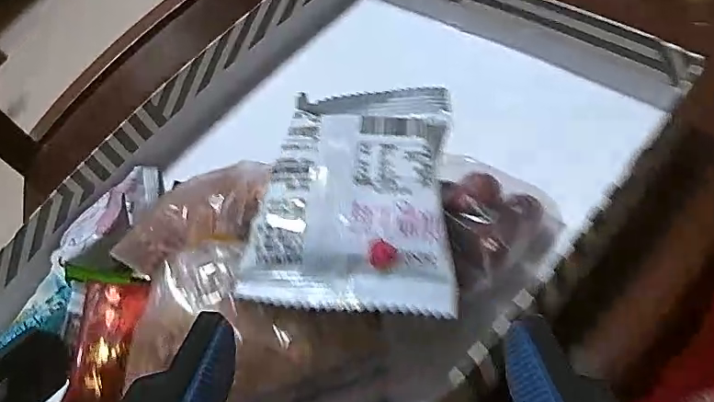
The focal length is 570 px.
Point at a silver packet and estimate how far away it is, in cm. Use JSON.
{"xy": [352, 215], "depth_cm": 16.0}
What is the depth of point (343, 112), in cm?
18.5
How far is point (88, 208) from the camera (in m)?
0.285
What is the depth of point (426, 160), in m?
0.171
